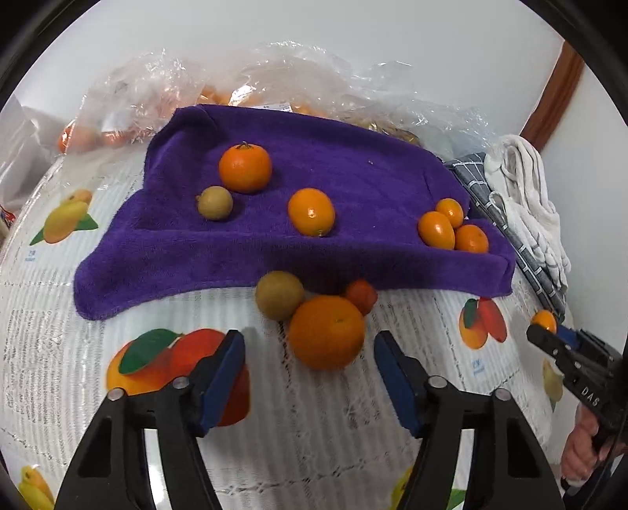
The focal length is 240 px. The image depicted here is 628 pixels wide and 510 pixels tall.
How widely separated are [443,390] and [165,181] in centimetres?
18.6

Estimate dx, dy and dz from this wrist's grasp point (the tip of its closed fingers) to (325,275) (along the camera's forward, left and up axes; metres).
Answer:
(0.009, -0.009, 0.033)

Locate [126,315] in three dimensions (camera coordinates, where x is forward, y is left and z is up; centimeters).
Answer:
(10.8, 10.7, -2.5)

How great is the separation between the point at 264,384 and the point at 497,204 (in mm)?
394

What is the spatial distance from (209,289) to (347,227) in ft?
0.378

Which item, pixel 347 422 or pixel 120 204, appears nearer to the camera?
pixel 347 422

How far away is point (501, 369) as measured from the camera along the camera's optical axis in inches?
6.02

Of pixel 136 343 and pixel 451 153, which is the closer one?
pixel 136 343

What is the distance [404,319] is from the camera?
0.158 metres

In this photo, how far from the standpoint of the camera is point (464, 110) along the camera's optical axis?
11.48 inches

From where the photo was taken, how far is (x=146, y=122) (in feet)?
0.591

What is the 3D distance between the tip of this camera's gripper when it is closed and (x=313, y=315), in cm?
2.3

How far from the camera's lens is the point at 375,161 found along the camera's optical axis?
282 millimetres

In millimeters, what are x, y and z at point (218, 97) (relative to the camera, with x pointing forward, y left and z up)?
(217, 111, 210)

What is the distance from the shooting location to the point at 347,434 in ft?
0.348

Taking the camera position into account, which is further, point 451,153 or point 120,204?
point 451,153

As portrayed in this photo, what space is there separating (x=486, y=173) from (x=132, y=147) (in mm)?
537

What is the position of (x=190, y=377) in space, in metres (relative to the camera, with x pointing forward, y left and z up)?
(0.073, 0.043, -0.038)

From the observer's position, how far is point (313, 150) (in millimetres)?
255

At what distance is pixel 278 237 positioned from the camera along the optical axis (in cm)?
12.2

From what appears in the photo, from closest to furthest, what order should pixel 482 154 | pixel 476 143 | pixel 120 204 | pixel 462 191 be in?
pixel 120 204 < pixel 462 191 < pixel 476 143 < pixel 482 154

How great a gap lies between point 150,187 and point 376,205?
19.1 centimetres

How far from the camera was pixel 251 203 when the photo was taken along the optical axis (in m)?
0.177

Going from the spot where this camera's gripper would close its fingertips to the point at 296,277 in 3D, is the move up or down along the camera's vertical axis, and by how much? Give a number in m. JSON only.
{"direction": "up", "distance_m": 0.032}

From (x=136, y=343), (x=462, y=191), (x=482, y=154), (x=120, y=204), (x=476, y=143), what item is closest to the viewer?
(x=136, y=343)

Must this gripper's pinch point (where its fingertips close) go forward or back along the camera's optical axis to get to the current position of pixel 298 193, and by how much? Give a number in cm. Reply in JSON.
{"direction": "forward", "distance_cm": 2.9}

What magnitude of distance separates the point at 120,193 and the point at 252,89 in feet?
0.643
